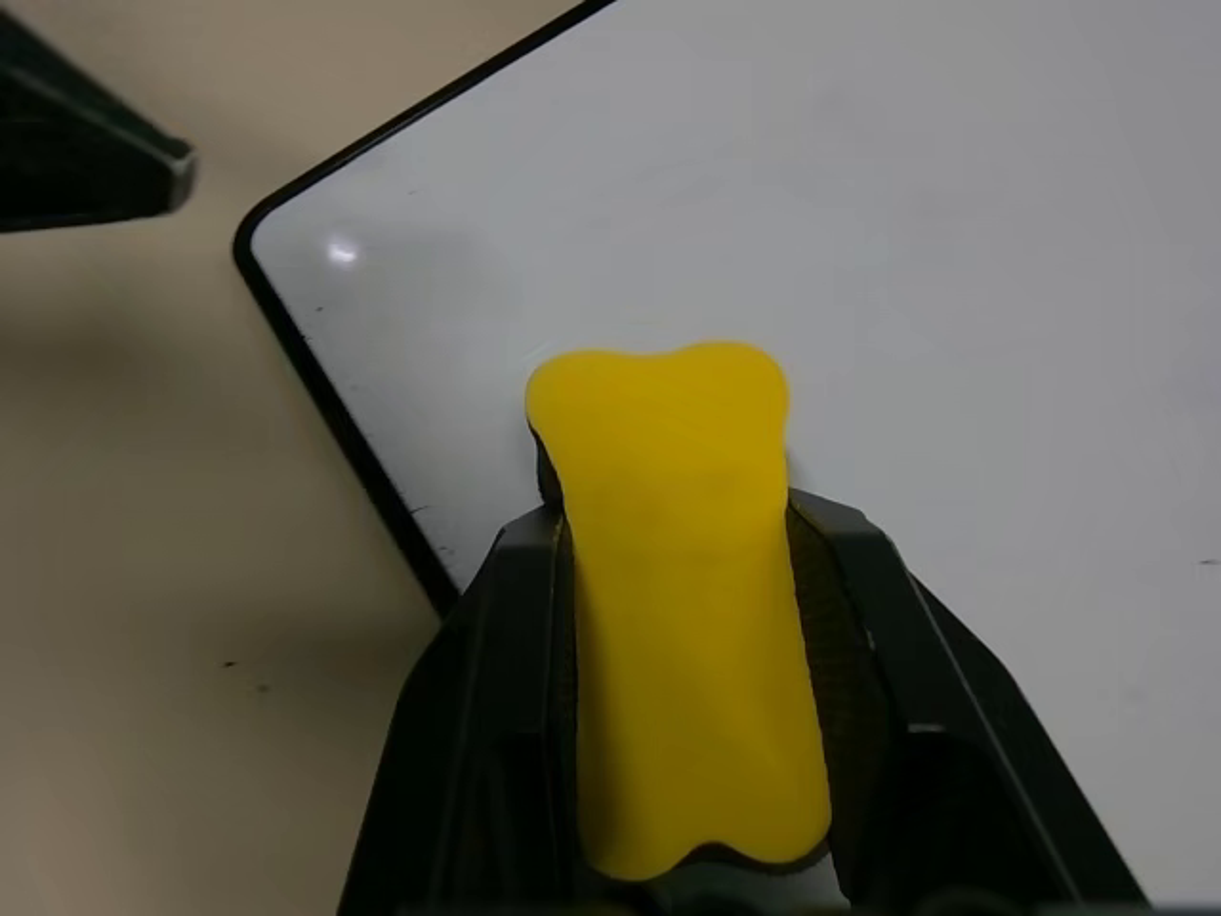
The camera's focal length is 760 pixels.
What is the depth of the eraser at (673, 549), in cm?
9.2
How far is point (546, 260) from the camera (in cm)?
12.6
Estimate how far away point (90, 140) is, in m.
0.080
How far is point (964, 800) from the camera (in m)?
0.060
